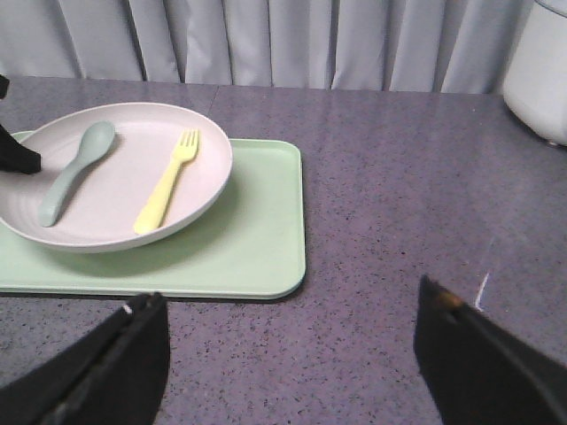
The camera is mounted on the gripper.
<question>I'd like the distance from the camera to the surface at x=159, y=121. Use millimeters. Roughly is fine.</question>
<answer>556</answer>
<question>For the log: distance between the surface at x=327, y=223 and the surface at x=298, y=308? Use millimeters. Roughly is fine.</question>
<answer>117</answer>
<question>How much is the distance from the surface at x=159, y=121 to the surface at x=141, y=270? Use millimeters. Roughly is fine.</question>
<answer>237</answer>
<question>In terms of distance from the camera, does the surface at x=327, y=223 exceed the surface at x=507, y=307?</question>
<answer>yes</answer>
